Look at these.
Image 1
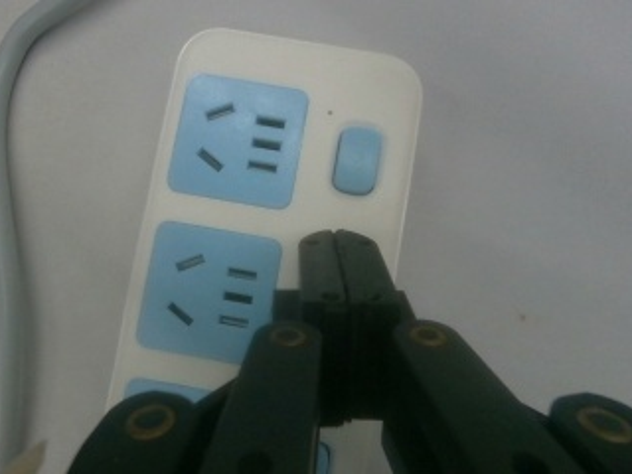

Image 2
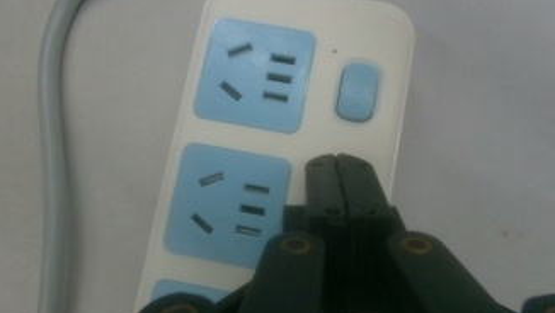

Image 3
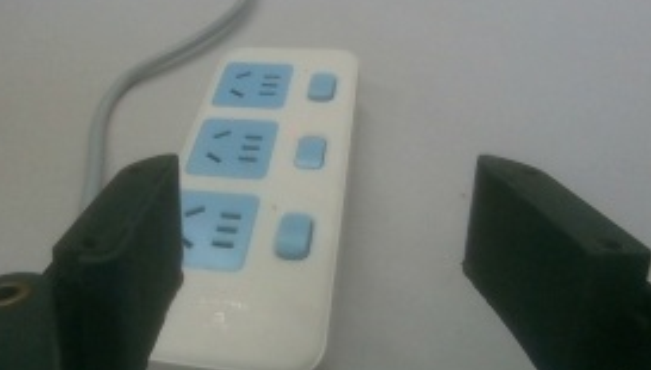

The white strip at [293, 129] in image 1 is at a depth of 4.6 in.
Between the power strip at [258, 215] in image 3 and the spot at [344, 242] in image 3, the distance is 1.7 in.
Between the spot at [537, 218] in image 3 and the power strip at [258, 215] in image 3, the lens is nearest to the spot at [537, 218] in image 3.
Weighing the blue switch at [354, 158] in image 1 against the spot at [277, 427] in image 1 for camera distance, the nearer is the spot at [277, 427] in image 1.
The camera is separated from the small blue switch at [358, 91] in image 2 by 4.5 in.
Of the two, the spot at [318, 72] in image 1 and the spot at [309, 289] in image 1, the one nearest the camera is the spot at [309, 289] in image 1.
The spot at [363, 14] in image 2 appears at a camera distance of 4.6 in.
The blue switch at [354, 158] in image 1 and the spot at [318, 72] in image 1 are 1.1 in apart.
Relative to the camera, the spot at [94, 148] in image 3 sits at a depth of 9.9 in.
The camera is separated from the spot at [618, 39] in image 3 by 12.1 in.
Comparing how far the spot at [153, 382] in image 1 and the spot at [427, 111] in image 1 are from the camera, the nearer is the spot at [153, 382] in image 1.
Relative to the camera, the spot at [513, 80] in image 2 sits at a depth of 5.5 in.
